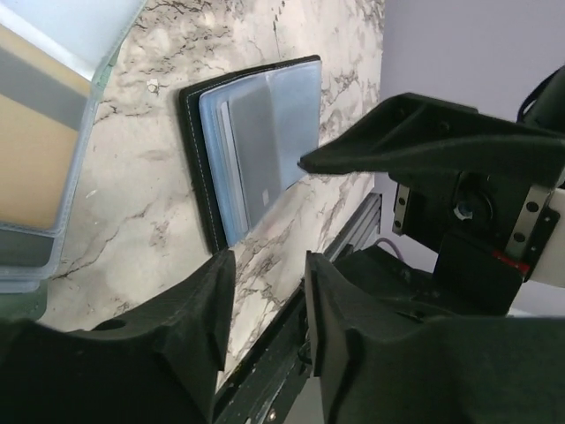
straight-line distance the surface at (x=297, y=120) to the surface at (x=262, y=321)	18 centimeters
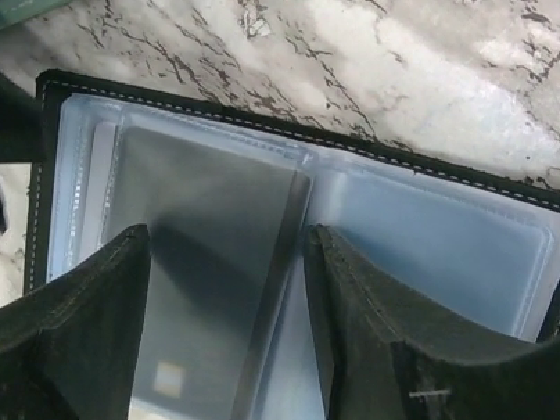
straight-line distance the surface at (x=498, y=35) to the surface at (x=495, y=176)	3 centimeters
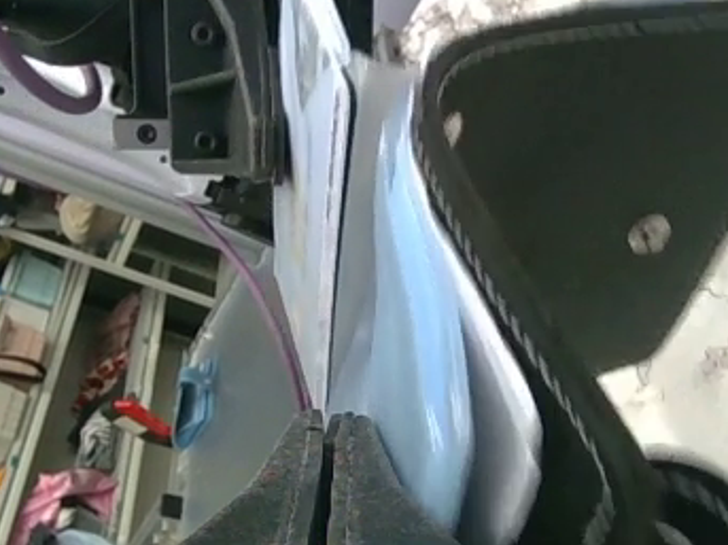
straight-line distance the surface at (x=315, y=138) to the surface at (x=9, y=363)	251 centimeters
